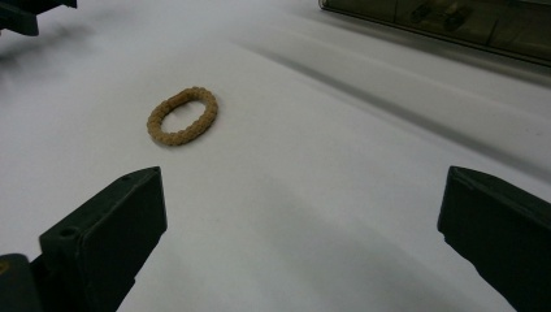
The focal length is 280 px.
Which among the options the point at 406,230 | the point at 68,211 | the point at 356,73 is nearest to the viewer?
the point at 406,230

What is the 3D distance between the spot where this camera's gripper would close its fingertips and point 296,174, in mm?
51

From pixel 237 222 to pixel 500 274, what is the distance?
0.367ft

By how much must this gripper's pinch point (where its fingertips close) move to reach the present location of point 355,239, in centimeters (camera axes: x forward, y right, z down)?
(2.1, 2.9, 3.3)

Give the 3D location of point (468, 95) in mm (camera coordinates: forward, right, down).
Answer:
(177, 122, -38)

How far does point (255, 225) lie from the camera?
0.15 meters

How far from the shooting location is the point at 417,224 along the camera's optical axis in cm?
13.2

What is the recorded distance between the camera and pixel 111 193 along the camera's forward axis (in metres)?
0.07

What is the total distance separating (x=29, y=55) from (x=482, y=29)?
1.621ft

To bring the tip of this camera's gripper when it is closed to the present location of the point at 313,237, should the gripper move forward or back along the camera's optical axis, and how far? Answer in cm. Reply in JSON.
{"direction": "forward", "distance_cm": 2.6}

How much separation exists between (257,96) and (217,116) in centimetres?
3.4

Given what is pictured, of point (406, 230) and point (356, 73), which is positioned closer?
point (406, 230)

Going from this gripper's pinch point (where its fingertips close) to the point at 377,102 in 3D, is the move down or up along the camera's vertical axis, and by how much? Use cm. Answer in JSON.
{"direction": "up", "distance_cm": 4.2}

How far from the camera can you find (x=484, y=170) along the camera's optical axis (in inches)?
5.63

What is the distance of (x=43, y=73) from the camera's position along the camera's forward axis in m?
0.32

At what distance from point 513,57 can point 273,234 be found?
0.20m

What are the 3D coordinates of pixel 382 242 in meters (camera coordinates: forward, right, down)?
(0.130, 0.050, 0.040)

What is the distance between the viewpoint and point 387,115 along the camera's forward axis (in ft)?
0.59

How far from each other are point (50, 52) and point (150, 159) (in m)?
0.29

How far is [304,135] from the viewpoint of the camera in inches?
7.14

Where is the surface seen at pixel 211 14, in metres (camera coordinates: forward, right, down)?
(0.330, -0.075, -0.165)

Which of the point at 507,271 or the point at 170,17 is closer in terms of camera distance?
the point at 507,271

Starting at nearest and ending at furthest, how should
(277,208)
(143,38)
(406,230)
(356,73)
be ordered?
(406,230), (277,208), (356,73), (143,38)

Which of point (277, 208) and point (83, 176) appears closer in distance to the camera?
point (277, 208)

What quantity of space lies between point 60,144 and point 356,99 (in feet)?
0.76

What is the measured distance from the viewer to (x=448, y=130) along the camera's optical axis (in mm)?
163

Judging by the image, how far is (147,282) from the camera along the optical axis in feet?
0.46
